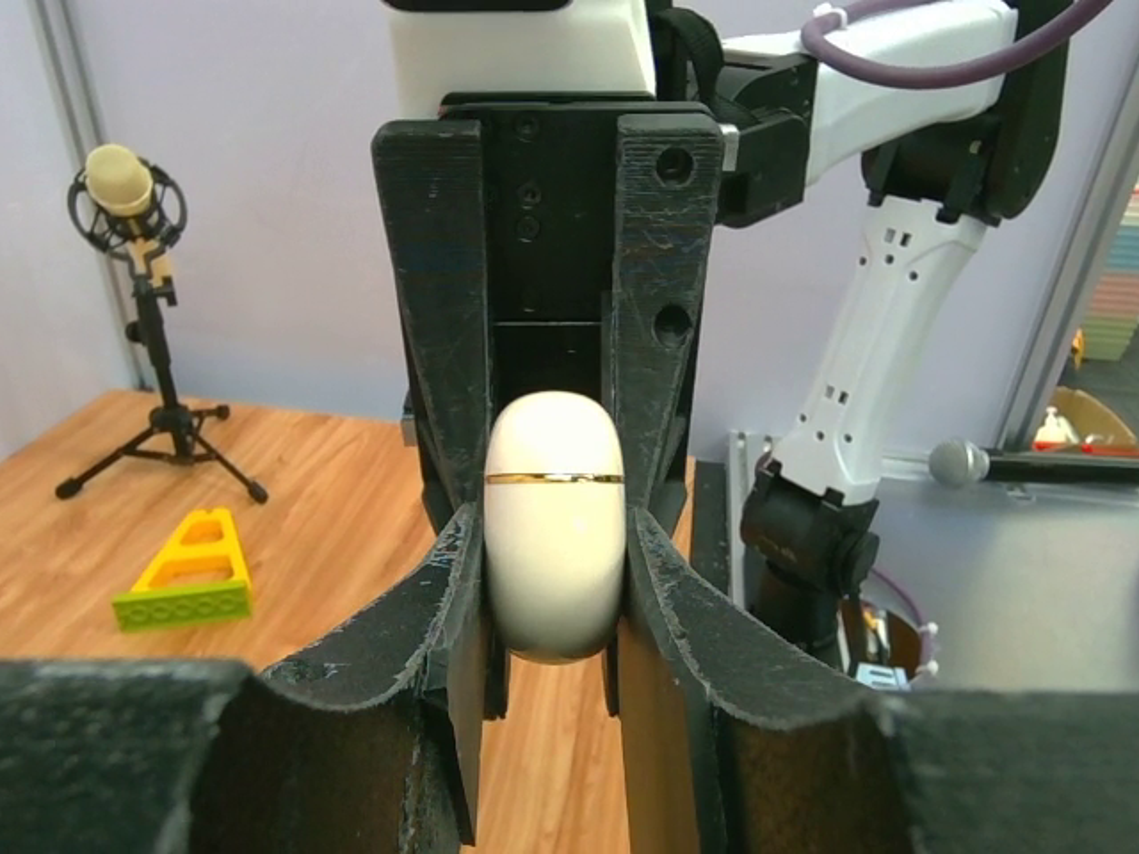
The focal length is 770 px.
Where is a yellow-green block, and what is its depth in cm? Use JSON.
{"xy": [203, 604], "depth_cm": 59.6}
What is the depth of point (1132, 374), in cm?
298.8
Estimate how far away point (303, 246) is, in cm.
85.7
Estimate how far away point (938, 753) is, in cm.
3.4
